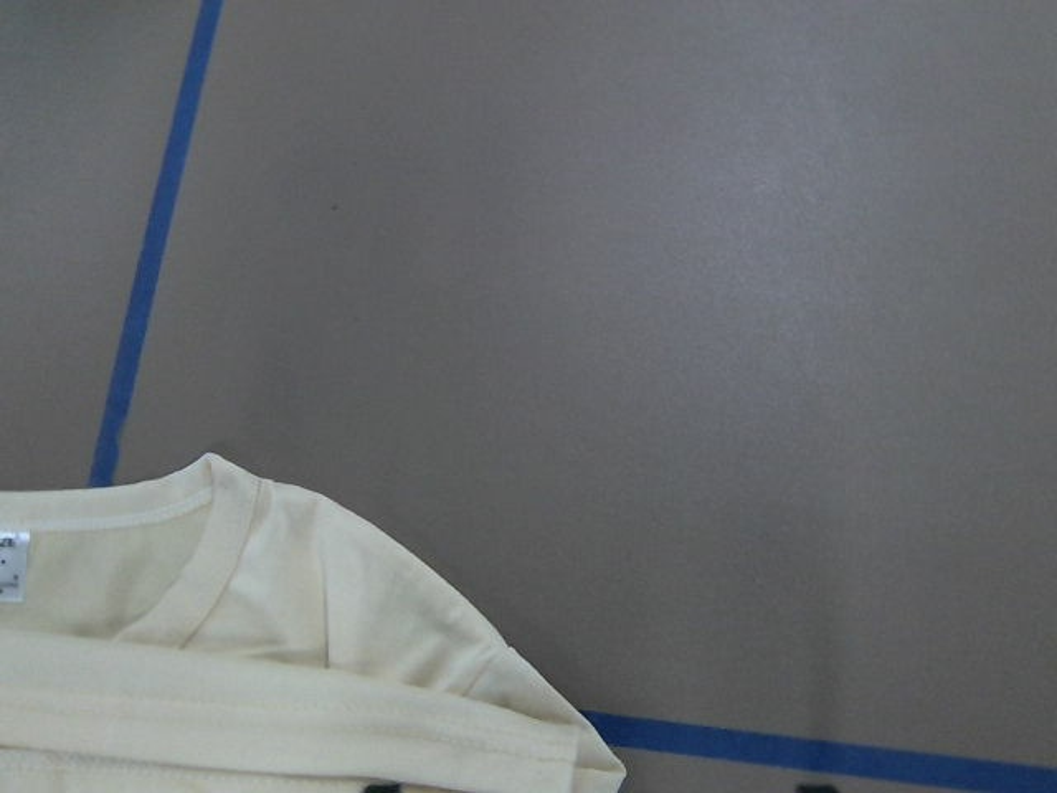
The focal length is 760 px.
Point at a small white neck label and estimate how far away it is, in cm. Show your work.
Position in the image: (12, 541)
Edge pixels: (14, 532), (14, 602)
Size in pixels = 602 − 532 = 70 px
Physical size ≈ 2.6 cm
Depth = focal length × physical size ÷ size in pixels = 760 × 2.6 ÷ 70 = 28.2 cm
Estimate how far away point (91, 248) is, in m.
0.319
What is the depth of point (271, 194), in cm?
32.0
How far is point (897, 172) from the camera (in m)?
0.301
